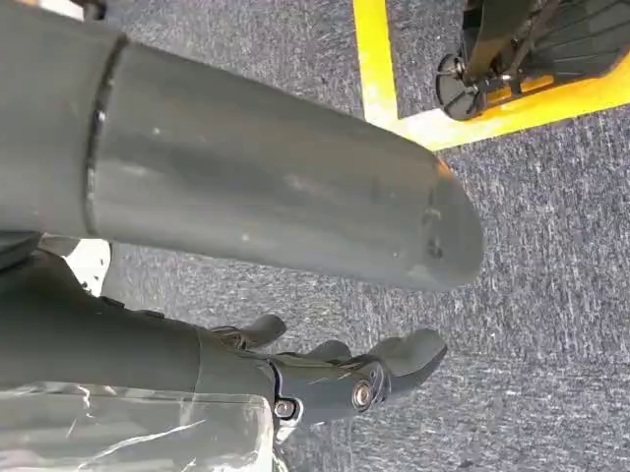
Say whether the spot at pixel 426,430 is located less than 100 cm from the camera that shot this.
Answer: Yes.
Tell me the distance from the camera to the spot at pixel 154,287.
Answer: About 111.0 cm.
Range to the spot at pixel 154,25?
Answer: About 101.0 cm.
